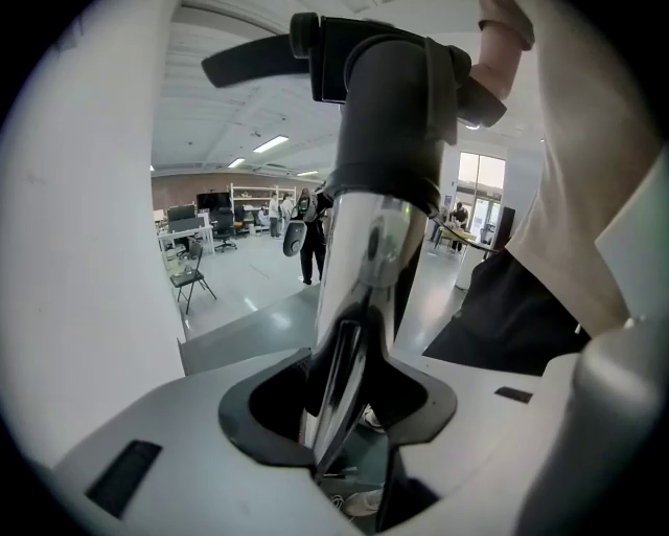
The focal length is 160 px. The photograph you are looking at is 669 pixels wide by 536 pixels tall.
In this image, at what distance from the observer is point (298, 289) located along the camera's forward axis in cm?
246.5

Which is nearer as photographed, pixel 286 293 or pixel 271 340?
pixel 271 340

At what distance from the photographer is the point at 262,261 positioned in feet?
10.871

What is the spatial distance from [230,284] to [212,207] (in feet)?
12.062

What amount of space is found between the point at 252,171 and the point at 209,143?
6.835ft

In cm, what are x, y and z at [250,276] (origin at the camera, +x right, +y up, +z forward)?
(-150.5, -12.4, 263.2)

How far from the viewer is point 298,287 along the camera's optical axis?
252.0 cm

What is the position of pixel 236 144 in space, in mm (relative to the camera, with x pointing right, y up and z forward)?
(-2393, 3071, 2901)

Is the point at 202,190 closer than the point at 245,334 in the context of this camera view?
No

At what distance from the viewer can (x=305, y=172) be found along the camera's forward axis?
4.870 meters

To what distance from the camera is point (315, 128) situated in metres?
2.557

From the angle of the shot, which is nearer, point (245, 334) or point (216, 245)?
point (245, 334)

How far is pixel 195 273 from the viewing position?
64.62 inches

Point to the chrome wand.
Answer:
(361, 284)

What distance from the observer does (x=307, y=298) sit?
2.022m

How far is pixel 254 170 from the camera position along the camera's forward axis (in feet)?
14.859

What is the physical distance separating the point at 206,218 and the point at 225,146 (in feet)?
6.179

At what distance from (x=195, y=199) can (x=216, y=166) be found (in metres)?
1.260
